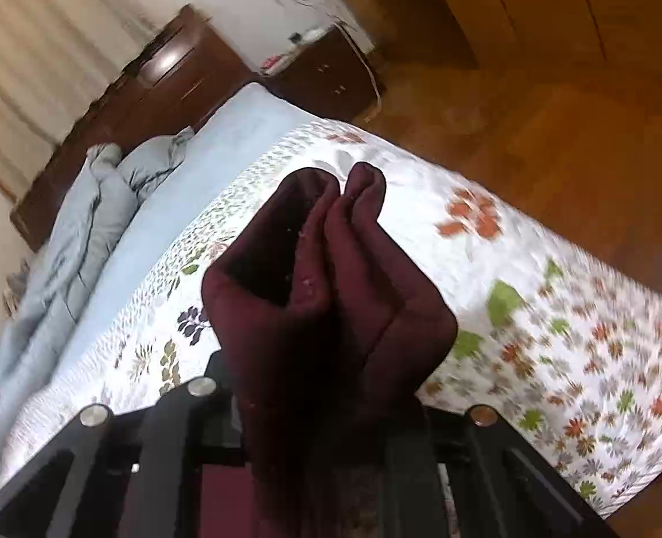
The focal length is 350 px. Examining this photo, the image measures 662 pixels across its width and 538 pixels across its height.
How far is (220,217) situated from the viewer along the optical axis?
0.614 meters

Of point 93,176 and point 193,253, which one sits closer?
point 193,253

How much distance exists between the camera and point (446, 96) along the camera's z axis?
1307mm

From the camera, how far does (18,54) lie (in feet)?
3.586

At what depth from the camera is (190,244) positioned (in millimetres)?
646

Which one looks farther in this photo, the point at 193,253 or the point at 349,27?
the point at 349,27

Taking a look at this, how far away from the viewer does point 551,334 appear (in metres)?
0.177

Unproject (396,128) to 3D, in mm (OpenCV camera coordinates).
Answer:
(290, -590, 1405)

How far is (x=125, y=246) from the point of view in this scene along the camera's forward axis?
114.6cm

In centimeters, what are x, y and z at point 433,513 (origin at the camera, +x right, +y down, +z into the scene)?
(1.9, 4.2, 4.8)

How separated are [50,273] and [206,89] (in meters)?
1.219

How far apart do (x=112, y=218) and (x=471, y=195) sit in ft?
4.603

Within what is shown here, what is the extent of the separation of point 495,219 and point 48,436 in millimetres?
1064

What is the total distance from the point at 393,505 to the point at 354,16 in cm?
226.4

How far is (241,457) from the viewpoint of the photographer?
2.68 inches

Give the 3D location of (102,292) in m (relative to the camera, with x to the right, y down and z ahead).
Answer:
(-0.788, 0.098, 1.039)

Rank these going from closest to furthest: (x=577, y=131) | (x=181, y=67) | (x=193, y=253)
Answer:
(x=193, y=253), (x=577, y=131), (x=181, y=67)

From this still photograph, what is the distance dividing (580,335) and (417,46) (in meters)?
1.887

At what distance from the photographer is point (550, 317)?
0.601 feet

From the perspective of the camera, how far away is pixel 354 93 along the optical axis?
164.6 centimetres

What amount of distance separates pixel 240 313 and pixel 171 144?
1718 mm

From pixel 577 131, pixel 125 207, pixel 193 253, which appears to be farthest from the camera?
pixel 125 207
